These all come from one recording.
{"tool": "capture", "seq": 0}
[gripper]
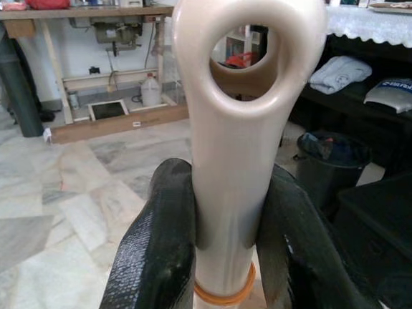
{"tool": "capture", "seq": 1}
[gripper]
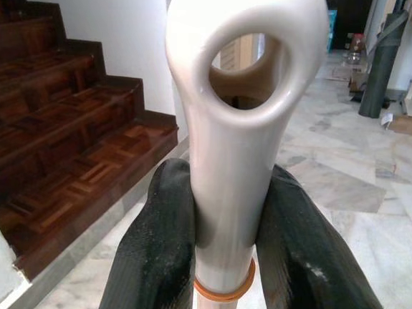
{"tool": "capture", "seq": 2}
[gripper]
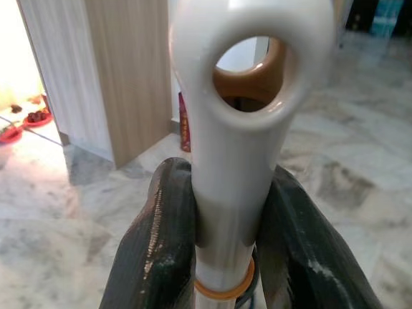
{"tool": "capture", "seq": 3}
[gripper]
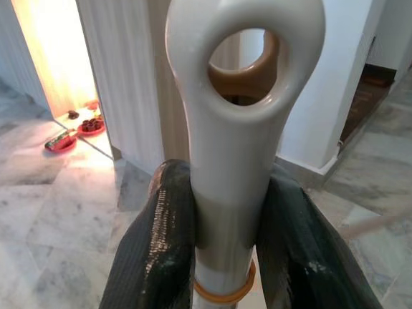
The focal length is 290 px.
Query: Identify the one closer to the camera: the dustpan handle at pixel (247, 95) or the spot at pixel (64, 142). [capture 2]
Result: the dustpan handle at pixel (247, 95)
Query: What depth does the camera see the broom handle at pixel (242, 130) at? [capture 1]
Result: 5.9 cm
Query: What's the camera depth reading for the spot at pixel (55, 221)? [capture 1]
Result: 86.8 cm
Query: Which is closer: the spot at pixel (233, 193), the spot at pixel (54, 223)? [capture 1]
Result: the spot at pixel (233, 193)
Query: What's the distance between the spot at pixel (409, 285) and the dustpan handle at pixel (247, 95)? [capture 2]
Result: 109.2 cm
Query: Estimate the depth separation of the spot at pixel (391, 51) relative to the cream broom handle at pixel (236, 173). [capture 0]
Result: 99.5 cm
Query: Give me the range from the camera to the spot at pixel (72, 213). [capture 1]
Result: 89.6 cm
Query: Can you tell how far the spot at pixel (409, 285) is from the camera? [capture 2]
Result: 88.2 cm
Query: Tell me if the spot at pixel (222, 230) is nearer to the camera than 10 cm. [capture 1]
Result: yep
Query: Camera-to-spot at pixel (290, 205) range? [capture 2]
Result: 6.9 cm
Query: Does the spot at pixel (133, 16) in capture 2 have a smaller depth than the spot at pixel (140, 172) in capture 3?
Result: yep
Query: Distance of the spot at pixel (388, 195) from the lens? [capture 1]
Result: 121.1 cm
